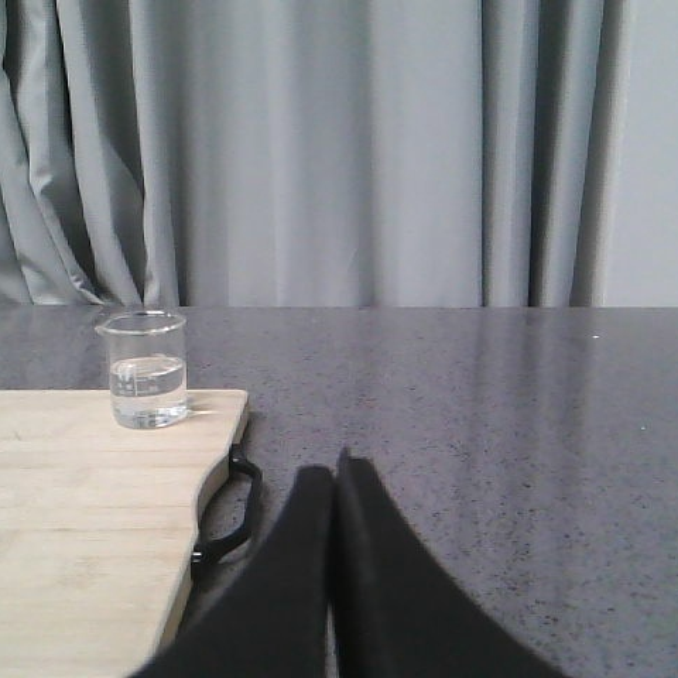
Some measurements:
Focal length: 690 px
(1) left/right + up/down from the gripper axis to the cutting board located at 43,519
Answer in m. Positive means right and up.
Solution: -0.13, -0.12
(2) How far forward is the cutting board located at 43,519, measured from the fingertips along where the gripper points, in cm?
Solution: 16
